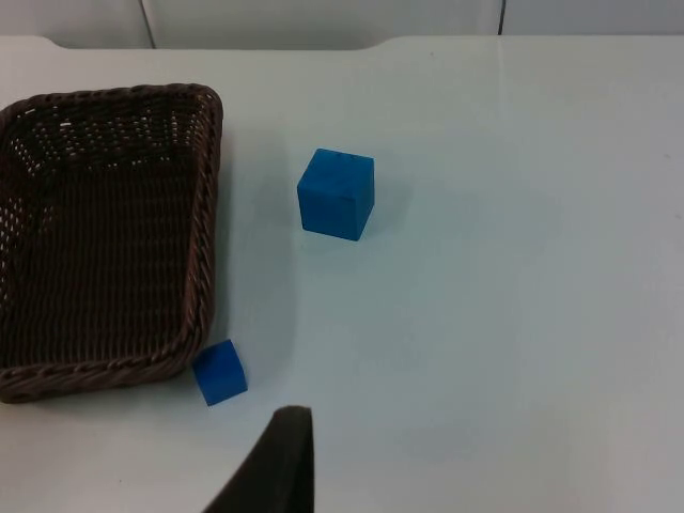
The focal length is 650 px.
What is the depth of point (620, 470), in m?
0.394
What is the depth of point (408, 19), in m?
0.726
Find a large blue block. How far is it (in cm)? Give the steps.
Position in the image: (337, 193)
Endpoints: (328, 235), (343, 153)
Size in the image = √((343 - 328)² + (235 - 153)²) = 83 px
True size ≈ 6.7 cm
Depth = focal length · true size / size in the image = 650 · 6.7 / 83 = 52.5 cm
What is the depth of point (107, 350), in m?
0.459
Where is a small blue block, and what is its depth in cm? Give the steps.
Position in the image: (220, 372)
Endpoints: (208, 348), (230, 398)
Size in the image = √((230 - 208)² + (398 - 348)²) = 55 px
True size ≈ 3.7 cm
Depth = focal length · true size / size in the image = 650 · 3.7 / 55 = 43.7 cm
